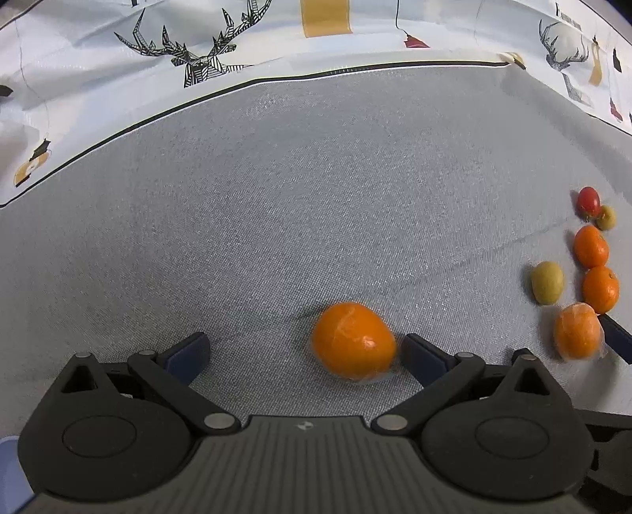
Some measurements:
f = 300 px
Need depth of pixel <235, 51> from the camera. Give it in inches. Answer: 10.6
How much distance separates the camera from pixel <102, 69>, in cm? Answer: 22.9
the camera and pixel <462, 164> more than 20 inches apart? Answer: no
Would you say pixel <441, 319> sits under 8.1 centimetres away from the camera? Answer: no
